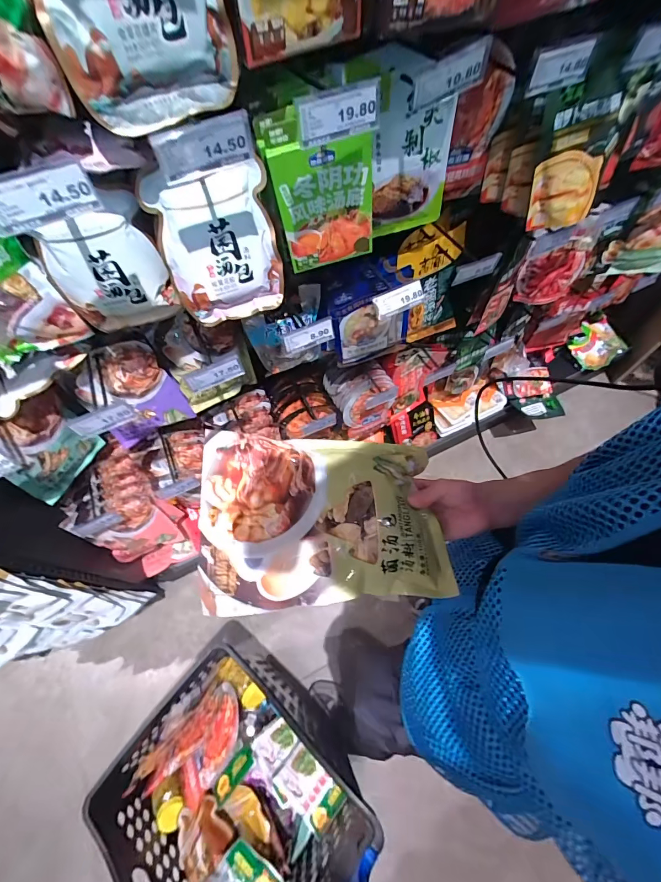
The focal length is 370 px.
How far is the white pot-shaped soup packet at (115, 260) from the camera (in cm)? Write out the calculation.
Edge pixels: (98, 188), (159, 320)
True span ≈ 21.4 cm
Apparent span = sqrt((159 - 98)^2 + (320 - 188)^2) = 145 px
Depth = focal length * true span / apparent span = 370 * 21.4 / 145 = 54.6 cm
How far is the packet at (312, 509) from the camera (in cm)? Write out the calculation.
Edge pixels: (198, 521), (438, 521)
True span ≈ 27.3 cm
Apparent span = 438 - 198 = 240 px
Depth = focal length * true span / apparent span = 370 * 27.3 / 240 = 42.1 cm
